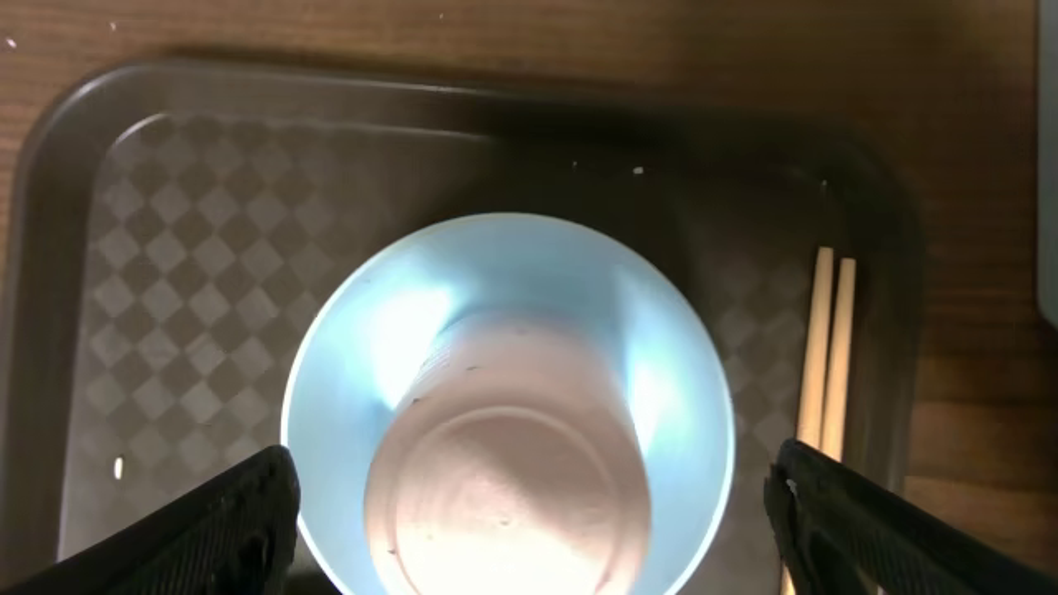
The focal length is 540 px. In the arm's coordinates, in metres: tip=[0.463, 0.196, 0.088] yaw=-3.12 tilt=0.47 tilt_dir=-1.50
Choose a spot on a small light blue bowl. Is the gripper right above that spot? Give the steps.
Small light blue bowl: at (505, 261)
Spot straight below the gripper: (523, 483)
Error right in the image: about -0.007 m
Error up in the image: about 0.046 m
Image right, in the arm's axes = (cos(yaw), sin(yaw)) = (cos(-3.12), sin(-3.12)) = (-1.000, -0.022)
Image up, in the arm's axes = (-sin(yaw), cos(yaw)) = (0.022, -1.000)
Move = error right * image right + error up * image up = -0.007 * (-1.000, -0.022) + 0.046 * (0.022, -1.000) = (0.008, -0.046) m
Target = tip + move = (0.463, 0.196) + (0.008, -0.046) = (0.471, 0.150) m
Length of the move = sqrt(0.008^2 + (-0.046)^2) = 0.047 m
Lined up (within 0.02 m)? 0.047 >= 0.02, so no
